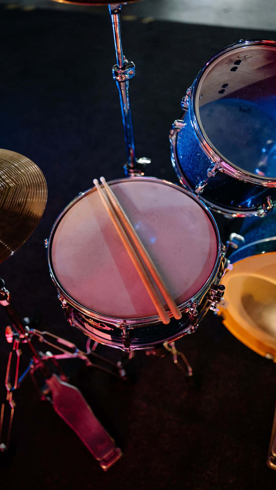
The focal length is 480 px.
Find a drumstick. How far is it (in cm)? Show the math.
Pixel: (133, 255)
Edge pixels: (94, 179), (167, 323)
Apparent span = sqrt((167 - 94)^2 + (323 - 179)^2) = 161 px
Actual span ≈ 33.5 cm
Depth = focal length * actual span / apparent span = 480 * 33.5 / 161 = 99.9 cm
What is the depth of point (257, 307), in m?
1.27
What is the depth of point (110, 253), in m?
1.03
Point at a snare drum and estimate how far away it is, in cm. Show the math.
Pixel: (114, 272)
Edge pixels: (59, 291), (217, 232)
Apparent span = sqrt((217 - 59)^2 + (291 - 232)^2) = 169 px
Actual span ≈ 36.8 cm
Depth = focal length * actual span / apparent span = 480 * 36.8 / 169 = 104.5 cm
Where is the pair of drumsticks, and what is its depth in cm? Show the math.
Pixel: (134, 253)
Edge pixels: (95, 180), (176, 318)
Apparent span = sqrt((176 - 95)^2 + (318 - 180)^2) = 160 px
Actual span ≈ 33.9 cm
Depth = focal length * actual span / apparent span = 480 * 33.9 / 160 = 101.7 cm
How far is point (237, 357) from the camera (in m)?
1.41
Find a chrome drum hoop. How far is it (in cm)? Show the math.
Pixel: (135, 320)
Edge pixels: (56, 286), (221, 242)
Apparent span = sqrt((221 - 56)^2 + (286 - 242)^2) = 171 px
Actual span ≈ 35.1 cm
Depth = focal length * actual span / apparent span = 480 * 35.1 / 171 = 98.5 cm
